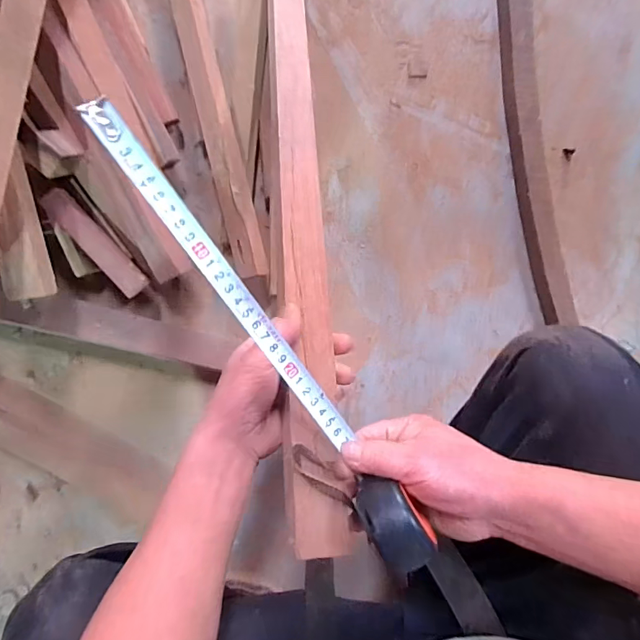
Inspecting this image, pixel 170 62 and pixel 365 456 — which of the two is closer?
pixel 365 456

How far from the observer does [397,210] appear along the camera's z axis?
68.4 cm

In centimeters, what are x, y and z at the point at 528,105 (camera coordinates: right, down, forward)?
(32.4, -33.2, 68.7)

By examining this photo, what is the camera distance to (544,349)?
1.142ft

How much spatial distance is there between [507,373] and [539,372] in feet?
0.10

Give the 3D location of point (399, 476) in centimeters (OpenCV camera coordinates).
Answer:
(5.5, 10.8, 30.5)

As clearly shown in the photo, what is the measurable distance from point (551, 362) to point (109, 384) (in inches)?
22.26

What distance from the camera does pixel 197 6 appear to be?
581 mm

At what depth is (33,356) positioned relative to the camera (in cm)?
61.5

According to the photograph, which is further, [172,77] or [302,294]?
[172,77]

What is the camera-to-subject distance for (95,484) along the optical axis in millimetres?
635

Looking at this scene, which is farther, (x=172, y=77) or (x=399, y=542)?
(x=172, y=77)

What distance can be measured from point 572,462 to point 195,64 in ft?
2.06

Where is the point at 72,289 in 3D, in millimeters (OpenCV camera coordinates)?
(-337, -41, 605)

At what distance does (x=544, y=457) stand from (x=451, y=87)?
597 millimetres

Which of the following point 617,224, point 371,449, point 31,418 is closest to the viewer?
point 371,449

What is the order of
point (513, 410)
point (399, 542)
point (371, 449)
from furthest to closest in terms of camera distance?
1. point (513, 410)
2. point (371, 449)
3. point (399, 542)

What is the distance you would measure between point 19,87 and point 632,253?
2.948 feet

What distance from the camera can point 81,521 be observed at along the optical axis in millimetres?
627

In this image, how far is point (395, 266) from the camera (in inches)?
27.00

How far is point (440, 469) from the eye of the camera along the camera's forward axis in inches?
11.65

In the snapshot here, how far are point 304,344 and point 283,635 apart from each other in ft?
0.88

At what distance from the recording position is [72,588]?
13.81 inches
